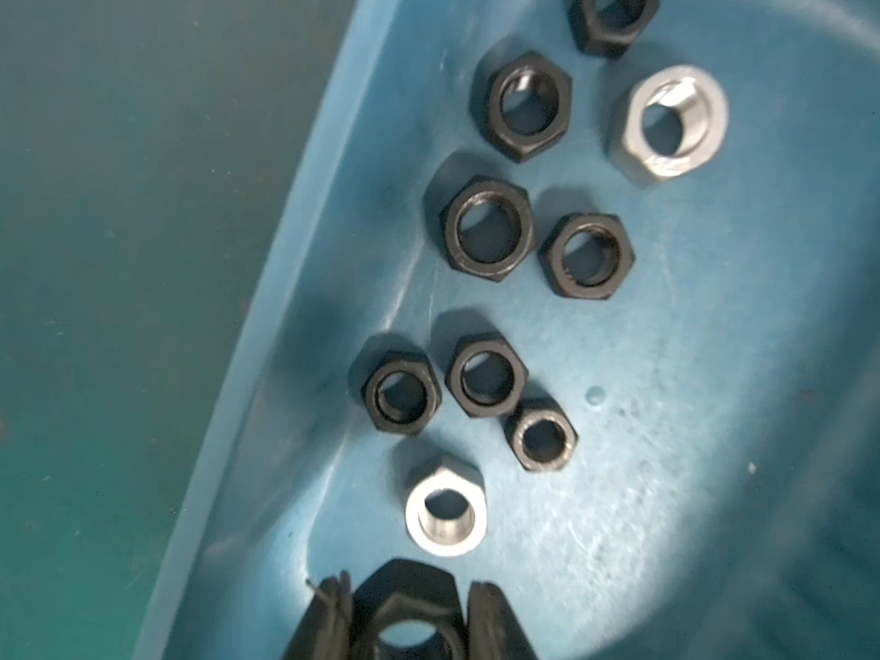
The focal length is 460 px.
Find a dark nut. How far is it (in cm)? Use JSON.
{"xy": [530, 100], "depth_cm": 11.6}
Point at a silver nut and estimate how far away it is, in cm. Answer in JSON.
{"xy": [684, 89], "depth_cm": 11.1}
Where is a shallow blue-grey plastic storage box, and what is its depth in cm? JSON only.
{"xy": [783, 574], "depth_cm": 13.2}
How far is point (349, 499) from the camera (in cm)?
14.3
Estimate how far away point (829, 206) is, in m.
0.121
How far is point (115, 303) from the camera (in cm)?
13.9
